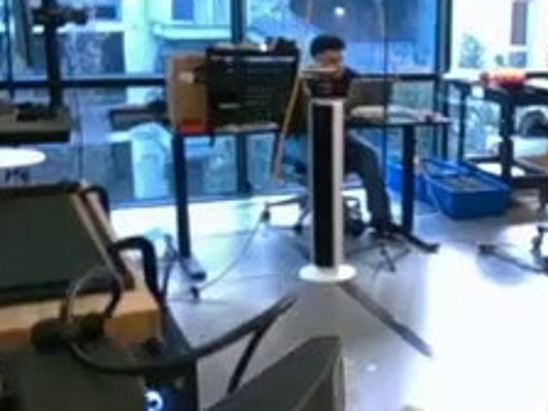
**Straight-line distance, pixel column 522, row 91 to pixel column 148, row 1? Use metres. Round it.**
2.4

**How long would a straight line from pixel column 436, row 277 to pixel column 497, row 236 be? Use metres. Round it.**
0.9

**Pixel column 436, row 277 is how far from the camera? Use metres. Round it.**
4.3

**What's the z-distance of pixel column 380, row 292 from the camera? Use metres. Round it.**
4.1

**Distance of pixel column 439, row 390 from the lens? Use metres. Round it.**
3.0

